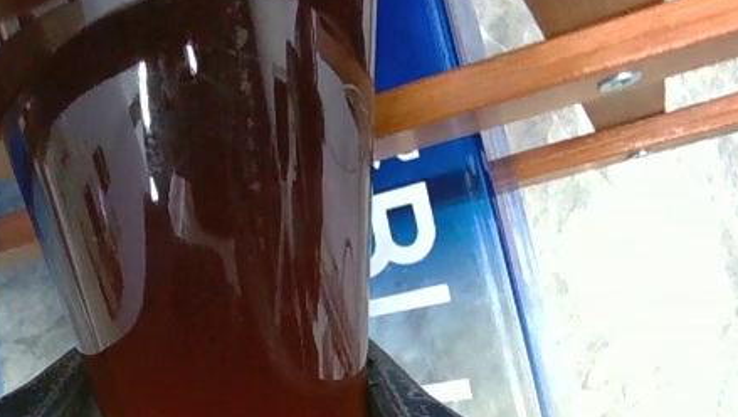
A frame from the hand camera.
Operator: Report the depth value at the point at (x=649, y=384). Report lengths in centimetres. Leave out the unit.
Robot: 32.9
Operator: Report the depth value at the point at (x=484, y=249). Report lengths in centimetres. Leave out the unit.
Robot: 17.7
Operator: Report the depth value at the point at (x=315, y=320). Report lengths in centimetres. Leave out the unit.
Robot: 10.2
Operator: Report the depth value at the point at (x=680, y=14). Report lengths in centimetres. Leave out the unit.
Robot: 13.0
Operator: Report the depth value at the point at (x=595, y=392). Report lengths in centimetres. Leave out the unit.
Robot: 31.5
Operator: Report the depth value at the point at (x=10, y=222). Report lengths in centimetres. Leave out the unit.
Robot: 16.4
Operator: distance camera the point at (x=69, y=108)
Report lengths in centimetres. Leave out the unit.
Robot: 9.0
